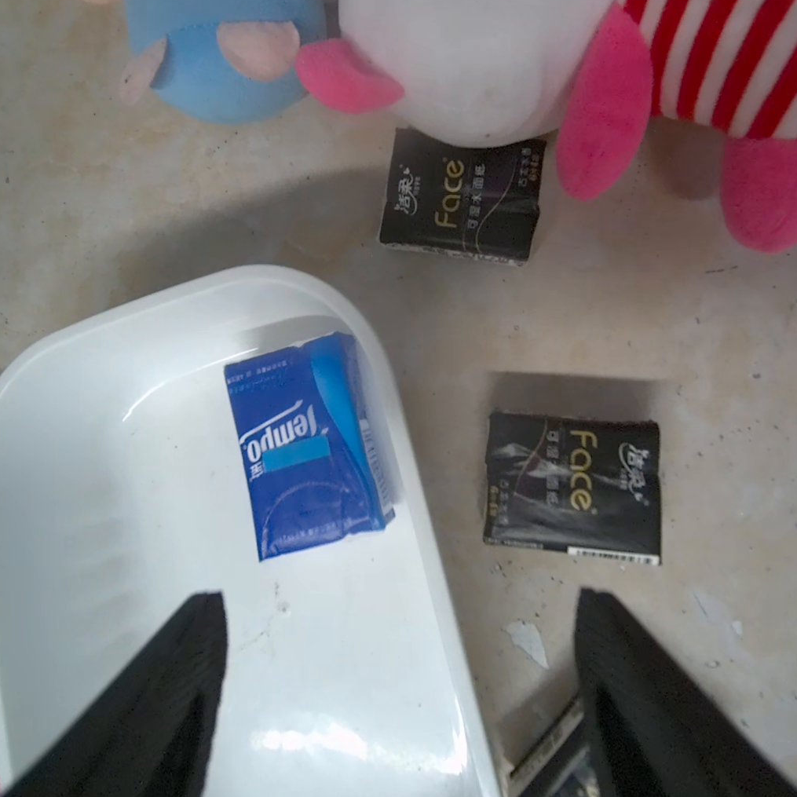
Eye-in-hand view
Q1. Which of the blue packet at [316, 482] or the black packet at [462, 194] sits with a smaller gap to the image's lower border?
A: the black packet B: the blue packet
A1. B: the blue packet

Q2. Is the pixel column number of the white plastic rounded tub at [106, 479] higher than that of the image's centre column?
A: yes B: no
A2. B: no

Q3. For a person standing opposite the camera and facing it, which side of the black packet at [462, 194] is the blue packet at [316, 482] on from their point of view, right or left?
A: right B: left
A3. A: right

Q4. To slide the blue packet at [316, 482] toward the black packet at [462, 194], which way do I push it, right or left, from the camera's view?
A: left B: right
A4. B: right

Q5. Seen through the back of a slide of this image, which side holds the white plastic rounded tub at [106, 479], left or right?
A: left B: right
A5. B: right

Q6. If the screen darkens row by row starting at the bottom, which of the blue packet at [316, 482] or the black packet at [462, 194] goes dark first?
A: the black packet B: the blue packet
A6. B: the blue packet

